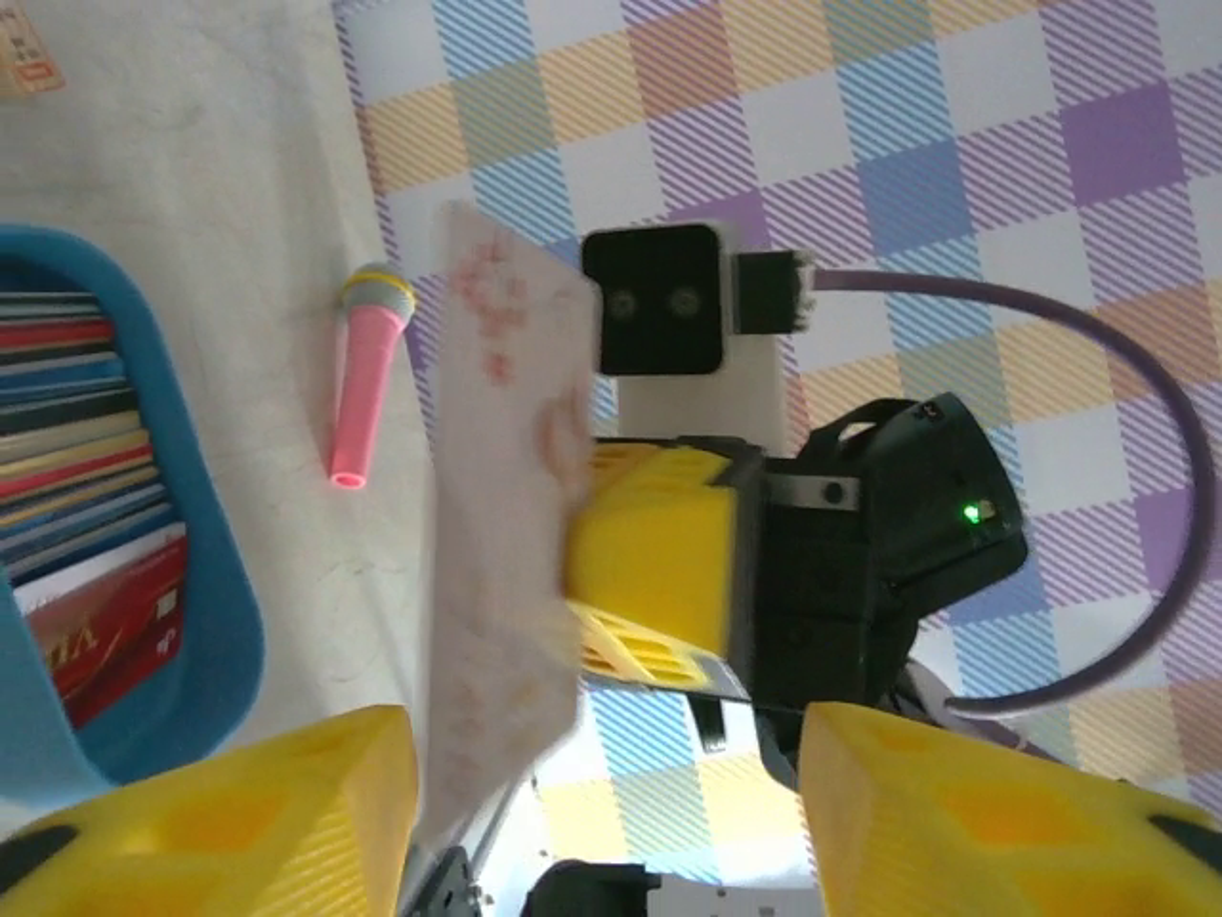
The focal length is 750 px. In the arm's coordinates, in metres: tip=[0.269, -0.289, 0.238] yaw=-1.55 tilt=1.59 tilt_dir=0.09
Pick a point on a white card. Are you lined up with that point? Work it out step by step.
White card: at (516, 373)
Where the gripper would land, going straight down: (436, 781)
Gap right in the image ≈ -0.039 m (as if seen from straight overhead; perspective puts the point's pixel right of the landing spot)
Gap up in the image ≈ 0.039 m
Image right, in the arm's axes = (cos(yaw), sin(yaw)) = (cos(-1.55), sin(-1.55)) = (0.021, -1.000)
Image up, in the arm's axes = (-sin(yaw), cos(yaw)) = (1.000, 0.021)
Move = gap right * image right + gap up * image up = -0.039 * (0.021, -1.000) + 0.039 * (1.000, 0.021) = (0.038, 0.040) m
New position = tip + move = (0.269, -0.289) + (0.038, 0.040) = (0.307, -0.249) m
Length of the move = sqrt(0.038^2 + 0.040^2) = 0.055 m
Lined up (within 0.02 m)? 0.055 >= 0.02, so no
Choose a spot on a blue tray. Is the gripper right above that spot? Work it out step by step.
Blue tray: at (184, 711)
Where the gripper would land, going straight down: (436, 781)
Gap right in the image ≈ 0.084 m (as if seen from straight overhead; perspective puts the point's pixel left of the landing spot)
Gap up in the image ≈ 0.163 m
Image right, in the arm's axes = (cos(yaw), sin(yaw)) = (cos(-1.55), sin(-1.55)) = (0.021, -1.000)
Image up, in the arm's axes = (-sin(yaw), cos(yaw)) = (1.000, 0.021)
Move = gap right * image right + gap up * image up = 0.084 * (0.021, -1.000) + 0.163 * (1.000, 0.021) = (0.165, -0.081) m
New position = tip + move = (0.269, -0.289) + (0.165, -0.081) = (0.434, -0.370) m
Length of the move = sqrt(0.165^2 + (-0.081)^2) = 0.184 m
Lined up (within 0.02 m)? 0.184 >= 0.02, so no
